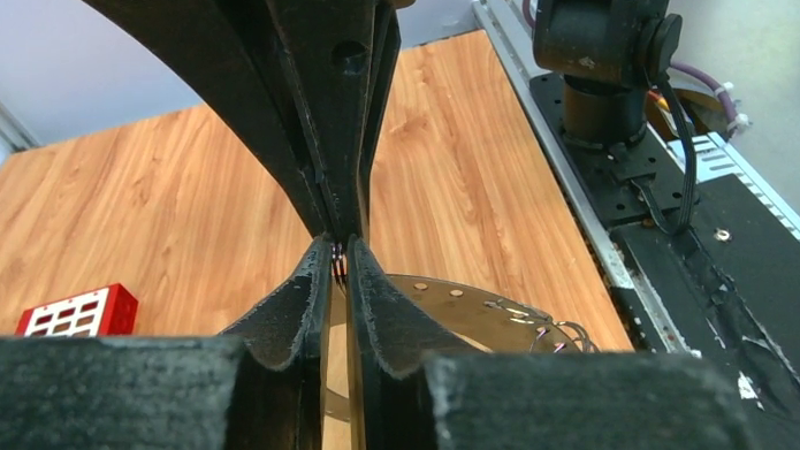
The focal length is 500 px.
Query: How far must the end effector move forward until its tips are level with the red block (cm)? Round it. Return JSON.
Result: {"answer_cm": 10}
